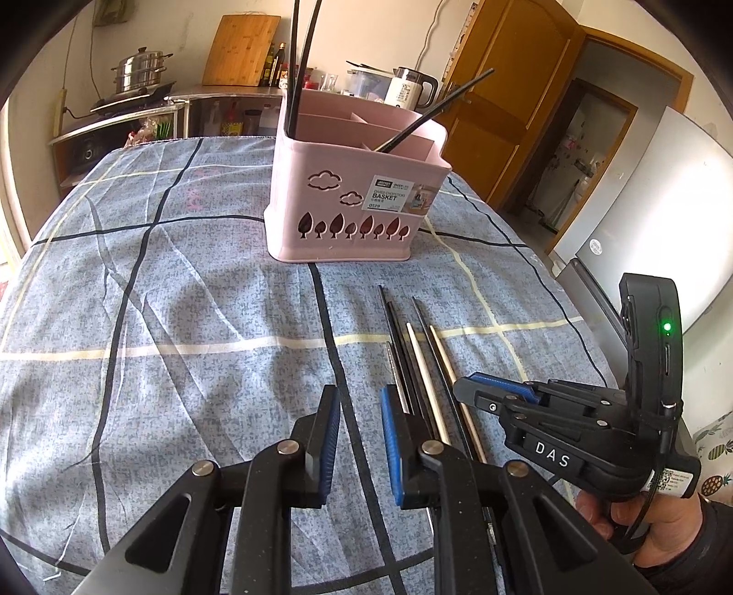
<question>i need the depth for point (300, 239)
Give it in cm. A rough figure will do. Say it as you would aloud.</question>
<answer>twenty-three centimetres</answer>
<question>From the camera, how far is point (211, 248) (cm)? A rough figure will do. Say it as you would aloud.</question>
<answer>twenty-two centimetres</answer>
<question>What's the as-the-crow-flies distance from point (456, 117) to point (300, 239) (cm)? A rough figure will do. Say it as you would aloud.</question>
<answer>one hundred forty-four centimetres</answer>
<question>Let me know the depth of point (354, 237). Give it in cm. A rough figure will do. Say it as you would aloud.</question>
<answer>twenty-five centimetres</answer>
<question>Estimate how far from the lens point (456, 117) is. Give it in cm. A rough figure will do. Say it as you would aloud.</question>
<answer>one hundred thirteen centimetres</answer>
<question>Depth estimate for point (150, 435), please. Give it in cm. A rough figure will do. Say it as you would aloud.</question>
<answer>twelve centimetres</answer>
<question>Is it more than 30 centimetres from the camera to point (298, 340)? Return a boolean.</question>
<answer>false</answer>
